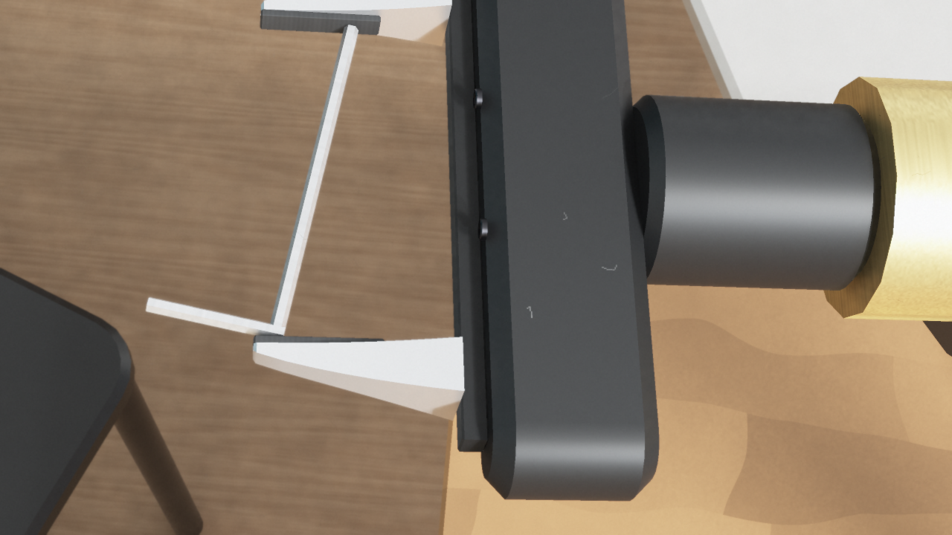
the hex key at (x=300, y=223) distance from the spot at (x=917, y=180) = 14.0 centimetres.
the spot at (x=622, y=124) distance from the spot at (x=724, y=223) = 3.4 centimetres.
the spot at (x=129, y=18) distance from the spot at (x=912, y=406) = 124.8 centimetres.
the spot at (x=515, y=76) distance from the spot at (x=938, y=254) = 10.6 centimetres.
the hex key at (x=300, y=223) camera distance = 40.5 centimetres.
the spot at (x=724, y=223) depth (from camera) = 40.4 centimetres.
